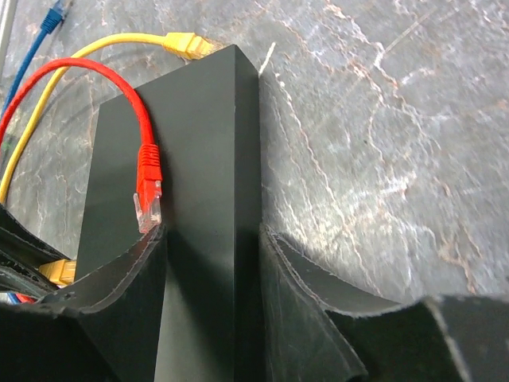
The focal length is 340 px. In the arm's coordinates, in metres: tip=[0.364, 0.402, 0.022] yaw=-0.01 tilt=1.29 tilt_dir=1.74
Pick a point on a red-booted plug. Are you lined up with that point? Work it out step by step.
Red-booted plug: at (148, 195)
Where the gripper would land if lowered vertically: (212, 231)
Gap right in the image ≈ -0.023 m
Gap up in the image ≈ 0.016 m
Image right, in the arm's axes = (cos(yaw), sin(yaw)) = (cos(-0.01), sin(-0.01)) = (1.000, -0.010)
Image up, in the arm's axes = (-sin(yaw), cos(yaw)) = (0.010, 1.000)
Move = gap right × image right + gap up × image up = -0.023 × (1.000, -0.010) + 0.016 × (0.010, 1.000) = (-0.023, 0.016) m
Goal = tip + move = (0.364, 0.402) + (-0.023, 0.016) = (0.341, 0.418) m
Distance to move = √((-0.023)² + 0.016²) = 0.028 m
Lined up (within 0.02 m)? 0.028 ≥ 0.02, so no
